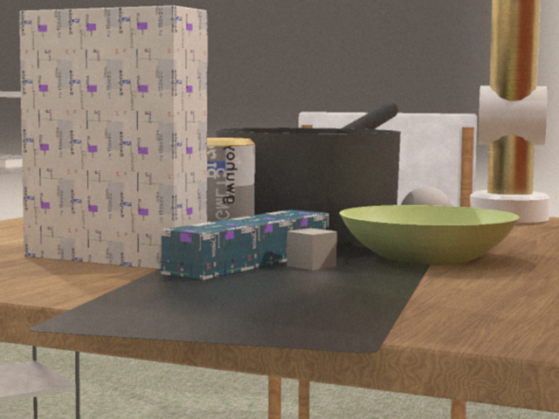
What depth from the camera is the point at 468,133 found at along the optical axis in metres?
2.44

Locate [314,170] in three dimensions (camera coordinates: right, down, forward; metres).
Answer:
(0.035, -0.039, 1.049)

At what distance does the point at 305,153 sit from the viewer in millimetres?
1047

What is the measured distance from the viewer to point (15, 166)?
2.45 m

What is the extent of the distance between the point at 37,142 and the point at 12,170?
4.886 feet

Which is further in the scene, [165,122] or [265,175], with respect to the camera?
[265,175]

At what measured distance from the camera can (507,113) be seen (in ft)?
4.13

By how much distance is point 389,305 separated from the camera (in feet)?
2.52

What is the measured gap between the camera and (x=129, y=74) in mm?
915

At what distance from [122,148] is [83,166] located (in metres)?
0.05

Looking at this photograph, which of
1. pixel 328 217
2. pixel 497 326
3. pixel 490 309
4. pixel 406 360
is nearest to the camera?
pixel 406 360

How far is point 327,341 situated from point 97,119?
0.38 metres

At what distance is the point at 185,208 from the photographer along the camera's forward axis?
92.5 cm

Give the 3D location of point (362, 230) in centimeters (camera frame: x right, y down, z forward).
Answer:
(7.6, 1.9, 95.2)

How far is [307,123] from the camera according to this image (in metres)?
2.52

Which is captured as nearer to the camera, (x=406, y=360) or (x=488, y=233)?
(x=406, y=360)

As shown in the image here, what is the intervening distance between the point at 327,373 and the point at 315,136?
1.367 feet

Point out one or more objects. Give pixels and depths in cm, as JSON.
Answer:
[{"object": "bowl", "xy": [429, 236], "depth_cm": 91.8}]
